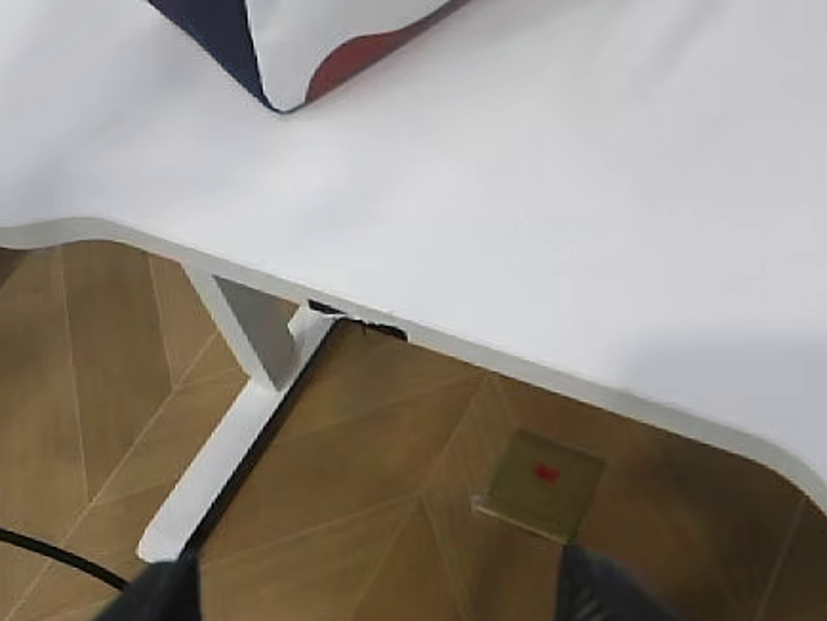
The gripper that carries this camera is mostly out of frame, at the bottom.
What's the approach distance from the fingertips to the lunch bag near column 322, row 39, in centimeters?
35.8
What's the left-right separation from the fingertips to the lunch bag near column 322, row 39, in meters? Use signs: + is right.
-0.015
